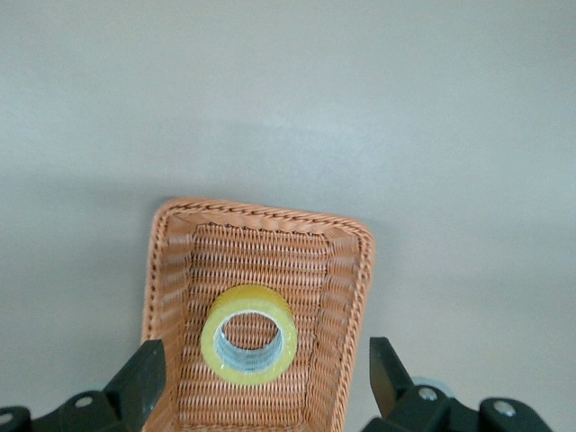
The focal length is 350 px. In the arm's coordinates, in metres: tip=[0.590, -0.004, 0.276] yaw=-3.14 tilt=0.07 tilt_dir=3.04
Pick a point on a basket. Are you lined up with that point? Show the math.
Basket: at (211, 247)
Spot straight below the gripper: (264, 238)
Offset right in the picture ≈ -0.066 m
Offset up in the picture ≈ -0.009 m
Picture right, in the arm's axes = (cos(yaw), sin(yaw)) = (cos(-3.14), sin(-3.14)) = (-1.000, -0.002)
Picture up, in the arm's axes = (-sin(yaw), cos(yaw)) = (0.002, -1.000)
Move = offset right × picture right + offset up × picture up = -0.066 × (-1.000, -0.002) + (-0.009) × (0.002, -1.000) = (0.066, 0.009) m
New position = tip + move = (0.590, -0.004) + (0.066, 0.009) = (0.656, 0.005) m
Distance to move = √(0.066² + 0.009²) = 0.067 m
Lined up (within 0.02 m)? 0.067 ≥ 0.02, so no
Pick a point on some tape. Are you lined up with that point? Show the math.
Tape: at (243, 366)
Spot straight below the gripper: (264, 238)
Offset right in the picture ≈ -0.028 m
Offset up in the picture ≈ -0.151 m
Picture right, in the arm's axes = (cos(yaw), sin(yaw)) = (cos(-3.14), sin(-3.14)) = (-1.000, -0.002)
Picture up, in the arm's axes = (-sin(yaw), cos(yaw)) = (0.002, -1.000)
Move = offset right × picture right + offset up × picture up = -0.028 × (-1.000, -0.002) + (-0.151) × (0.002, -1.000) = (0.028, 0.151) m
New position = tip + move = (0.590, -0.004) + (0.028, 0.151) = (0.618, 0.147) m
Distance to move = √(0.028² + 0.151²) = 0.154 m
Lined up (within 0.02 m)? 0.154 ≥ 0.02, so no
